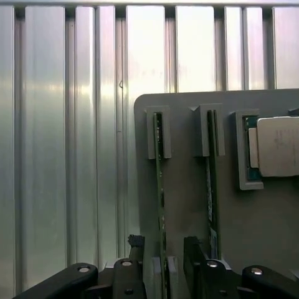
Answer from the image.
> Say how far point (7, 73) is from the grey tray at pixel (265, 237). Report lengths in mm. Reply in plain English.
A string stretched from point (7, 73) to the grey tray at pixel (265, 237) would measure 236 millimetres.
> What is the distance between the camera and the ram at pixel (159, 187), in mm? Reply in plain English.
The distance from the camera to the ram at pixel (159, 187) comes out to 166 millimetres.
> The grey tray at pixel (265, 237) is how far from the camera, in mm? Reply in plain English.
The range from the camera to the grey tray at pixel (265, 237) is 184 millimetres.
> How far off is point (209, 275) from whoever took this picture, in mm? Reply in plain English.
The z-distance from the camera to point (209, 275) is 90 millimetres.
